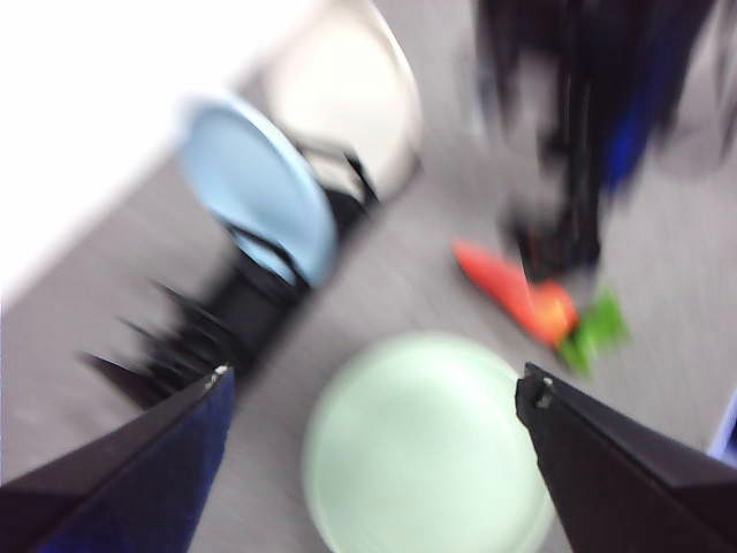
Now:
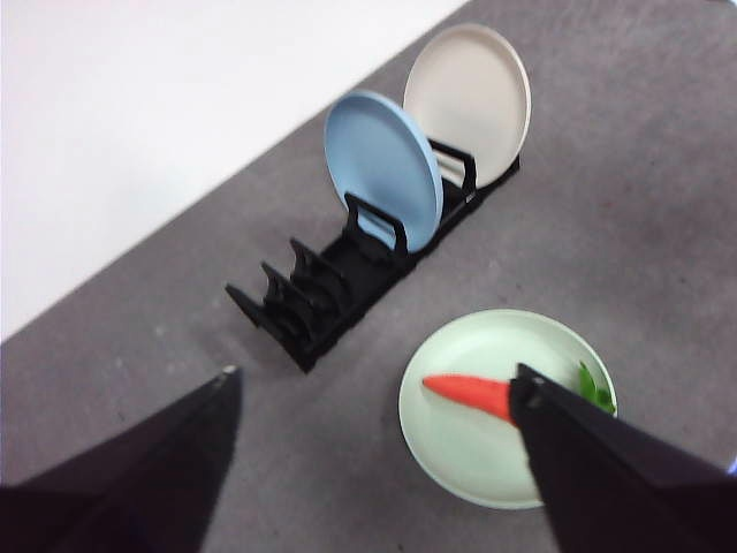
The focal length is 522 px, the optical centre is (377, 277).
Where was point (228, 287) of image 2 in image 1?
[89, 360]
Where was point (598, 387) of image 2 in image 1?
hidden
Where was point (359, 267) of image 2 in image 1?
[254, 307]
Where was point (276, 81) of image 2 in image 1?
[138, 97]
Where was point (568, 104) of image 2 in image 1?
[467, 87]
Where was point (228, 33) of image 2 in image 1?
[64, 51]
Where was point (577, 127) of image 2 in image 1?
[479, 112]
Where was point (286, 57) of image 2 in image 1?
[144, 68]
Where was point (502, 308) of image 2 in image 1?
[419, 334]
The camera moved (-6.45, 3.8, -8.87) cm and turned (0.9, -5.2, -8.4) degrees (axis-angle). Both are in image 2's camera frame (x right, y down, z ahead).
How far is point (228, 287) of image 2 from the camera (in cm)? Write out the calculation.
Match in image 1: (89, 360)
Lens distortion: small
Without the rotation = (89, 360) rotated by (-0.9, 5.2, 8.4) degrees = (138, 327)
Disparity in x = 138 - 228 = -90 px
Pixels from centre = 138 - 377 = -239 px
Depth = (focal length * move right - pixels from centre * move ahead) / disparity = (522 * (-6.45) - (-239) * (-8.87)) / (-90) = (-3366.9 - 2119.93) / (-90) = -5486.83 / (-90) = 61.0 cm
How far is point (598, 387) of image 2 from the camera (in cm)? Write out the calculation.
Match in image 1: hidden, so can't triangulate
Depth by eye ~ 50.0 cm
